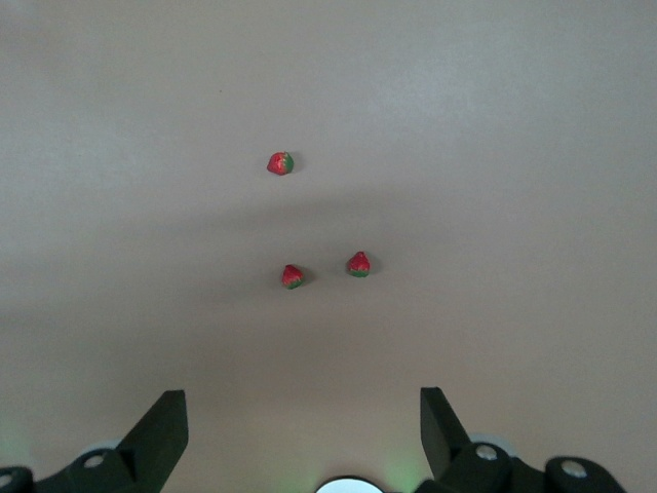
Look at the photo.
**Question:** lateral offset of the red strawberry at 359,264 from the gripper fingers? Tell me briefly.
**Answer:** Something like 2.2 inches to the right.

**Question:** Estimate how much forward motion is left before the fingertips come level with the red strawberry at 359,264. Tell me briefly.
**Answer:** Approx. 16.2 inches.

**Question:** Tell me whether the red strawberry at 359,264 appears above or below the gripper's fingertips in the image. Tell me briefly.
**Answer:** In the image, the red strawberry at 359,264 is above the gripper's fingertips.

